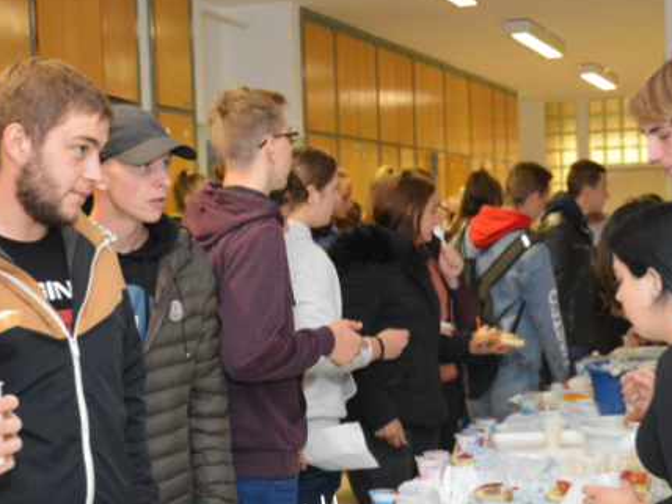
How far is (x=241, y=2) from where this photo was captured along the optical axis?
858 centimetres

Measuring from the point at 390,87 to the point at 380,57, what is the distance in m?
0.38

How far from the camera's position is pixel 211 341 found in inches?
107

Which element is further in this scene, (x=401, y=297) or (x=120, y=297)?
(x=401, y=297)

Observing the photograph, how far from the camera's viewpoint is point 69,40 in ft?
19.6

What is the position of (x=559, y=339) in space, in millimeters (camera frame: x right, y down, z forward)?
(1154, 455, 4998)

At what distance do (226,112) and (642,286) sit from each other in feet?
5.04

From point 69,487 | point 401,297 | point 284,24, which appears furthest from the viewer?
point 284,24

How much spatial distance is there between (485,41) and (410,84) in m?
0.97

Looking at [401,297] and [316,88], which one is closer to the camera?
[401,297]

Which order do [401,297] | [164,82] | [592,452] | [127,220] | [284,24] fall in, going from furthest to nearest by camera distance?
[284,24], [164,82], [401,297], [592,452], [127,220]

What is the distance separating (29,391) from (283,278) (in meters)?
1.01

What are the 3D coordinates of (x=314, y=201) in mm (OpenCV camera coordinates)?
(-82, -191, 3727)

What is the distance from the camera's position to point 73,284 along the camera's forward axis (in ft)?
7.00

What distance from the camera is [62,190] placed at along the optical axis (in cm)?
211

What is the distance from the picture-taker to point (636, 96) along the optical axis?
277 centimetres

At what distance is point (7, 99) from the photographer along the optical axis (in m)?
2.14

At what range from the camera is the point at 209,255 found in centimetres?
289

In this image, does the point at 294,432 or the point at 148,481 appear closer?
the point at 148,481

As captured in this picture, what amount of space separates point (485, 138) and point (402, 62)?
294 centimetres

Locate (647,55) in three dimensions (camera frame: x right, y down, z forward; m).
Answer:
(3.90, -2.45, 12.35)

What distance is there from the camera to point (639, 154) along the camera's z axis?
53.0 ft

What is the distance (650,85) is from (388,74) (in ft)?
26.7
